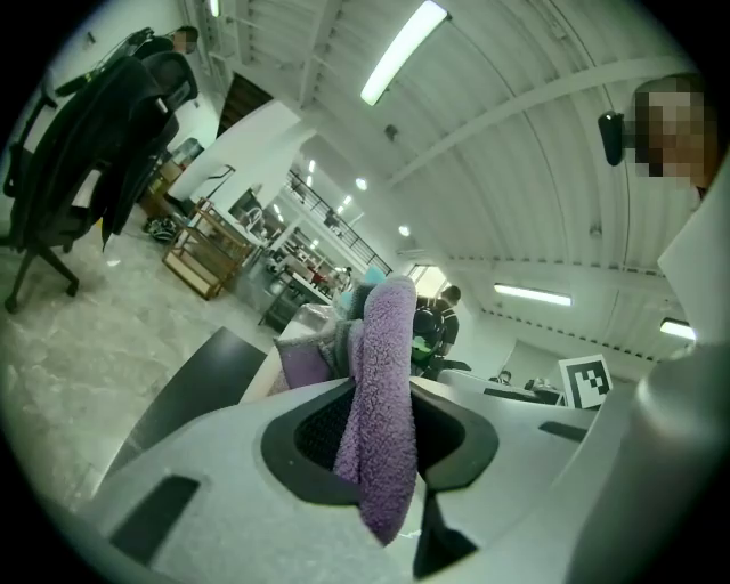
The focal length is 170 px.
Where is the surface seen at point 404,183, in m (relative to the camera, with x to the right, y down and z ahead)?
(0.524, -1.778, 2.501)

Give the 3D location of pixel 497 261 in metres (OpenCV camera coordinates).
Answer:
(2.100, -0.521, 2.499)

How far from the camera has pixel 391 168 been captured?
237.4cm

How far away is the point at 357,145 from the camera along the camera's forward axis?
228.0 cm

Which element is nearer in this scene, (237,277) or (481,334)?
(237,277)

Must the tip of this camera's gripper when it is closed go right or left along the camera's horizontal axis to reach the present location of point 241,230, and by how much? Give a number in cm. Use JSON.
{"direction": "left", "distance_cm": 156.8}

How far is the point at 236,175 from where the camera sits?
1653 mm

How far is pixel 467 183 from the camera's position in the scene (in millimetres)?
1812

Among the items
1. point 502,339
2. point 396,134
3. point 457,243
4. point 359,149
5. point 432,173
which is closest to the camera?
point 396,134

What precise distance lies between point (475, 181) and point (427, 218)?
1.235 m

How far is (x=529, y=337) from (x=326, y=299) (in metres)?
4.271

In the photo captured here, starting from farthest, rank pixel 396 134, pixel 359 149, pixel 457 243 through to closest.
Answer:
pixel 457 243
pixel 359 149
pixel 396 134

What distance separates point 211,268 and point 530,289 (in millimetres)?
4114

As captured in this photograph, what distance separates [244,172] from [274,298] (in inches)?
69.98

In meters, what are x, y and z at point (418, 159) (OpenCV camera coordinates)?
(0.562, -1.636, 1.768)

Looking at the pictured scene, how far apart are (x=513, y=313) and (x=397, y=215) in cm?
335.0

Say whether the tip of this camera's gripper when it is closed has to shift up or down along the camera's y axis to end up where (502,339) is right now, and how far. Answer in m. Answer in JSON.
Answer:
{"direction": "down", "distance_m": 1.053}

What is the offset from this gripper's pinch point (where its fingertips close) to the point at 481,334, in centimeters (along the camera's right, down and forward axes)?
(278.1, 101.2, 379.8)

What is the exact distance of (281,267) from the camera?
3186mm

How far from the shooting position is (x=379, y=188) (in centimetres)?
266.0

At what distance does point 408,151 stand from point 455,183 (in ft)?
2.499

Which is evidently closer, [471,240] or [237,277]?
[237,277]

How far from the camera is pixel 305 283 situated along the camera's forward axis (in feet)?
7.261

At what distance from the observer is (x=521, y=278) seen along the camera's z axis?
7.679 feet

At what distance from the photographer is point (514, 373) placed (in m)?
2.945

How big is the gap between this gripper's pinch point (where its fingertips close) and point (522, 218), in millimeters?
2569

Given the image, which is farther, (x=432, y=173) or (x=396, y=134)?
(x=432, y=173)
